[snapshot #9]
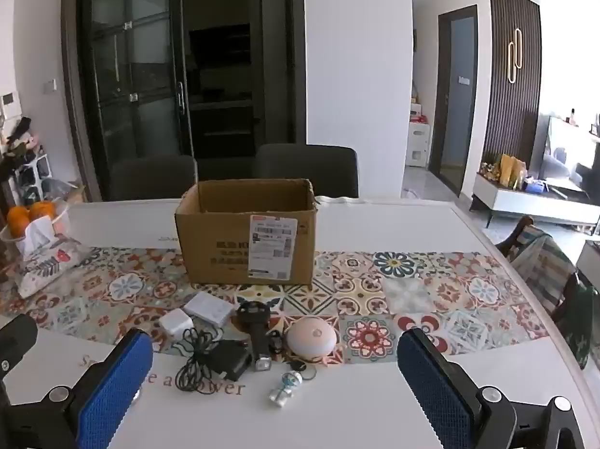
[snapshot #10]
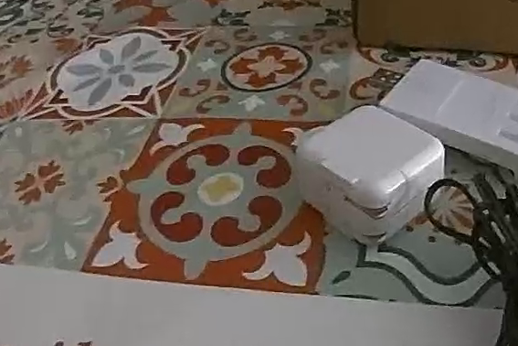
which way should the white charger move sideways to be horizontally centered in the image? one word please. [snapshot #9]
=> right
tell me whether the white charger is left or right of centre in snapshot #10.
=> right
